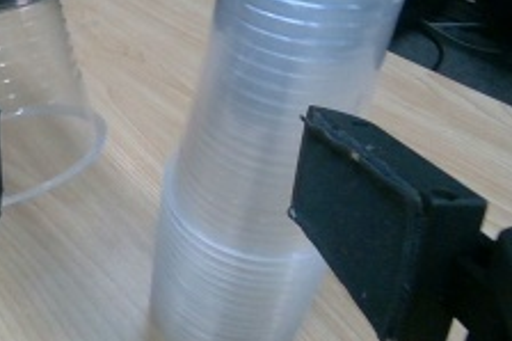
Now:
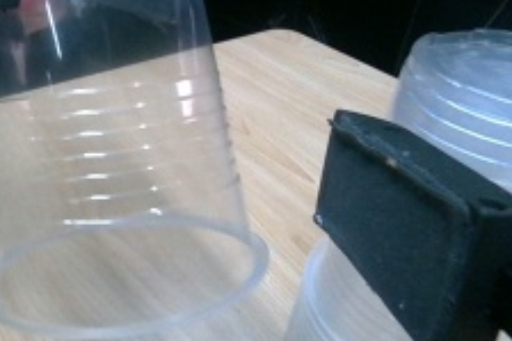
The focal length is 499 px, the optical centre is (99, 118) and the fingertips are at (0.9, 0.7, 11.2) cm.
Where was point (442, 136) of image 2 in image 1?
[255, 23]
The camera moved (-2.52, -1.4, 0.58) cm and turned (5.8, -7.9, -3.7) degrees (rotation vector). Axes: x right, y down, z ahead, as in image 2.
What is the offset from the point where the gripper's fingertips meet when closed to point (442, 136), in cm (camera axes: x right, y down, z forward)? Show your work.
Same point in image 1: (255, 23)
Lens distortion: small
Corrected for the turn = (255, 23) rotated by (-5.8, 7.9, 3.7) degrees = (336, 84)
Parallax in x = 336 - 442 = -106 px
Pixels from centre = 336 - 99 = 237 px
Depth = (focal length * move right - pixels from centre * move ahead) / parallax = (499 * (-2.52) - 237 * 0.58) / (-106) = (-1257.48 - 137.46) / (-106) = -1394.94 / (-106) = 13.2 cm
Right of the camera = (x - centre x) * depth / focal length = (442 - 99) * 13.2 / 499 = 9.1 cm
Down from the camera = (y - centre y) * depth / focal length = (136 - 118) * 13.2 / 499 = 0.5 cm
Offset = (right, down, depth) - fingertips = (9.1, 0.5, 13.2) - (0.9, 0.7, 11.2) = (8.2, -0.2, 2.0) cm
If I closed now, would that point be between the fingertips? no
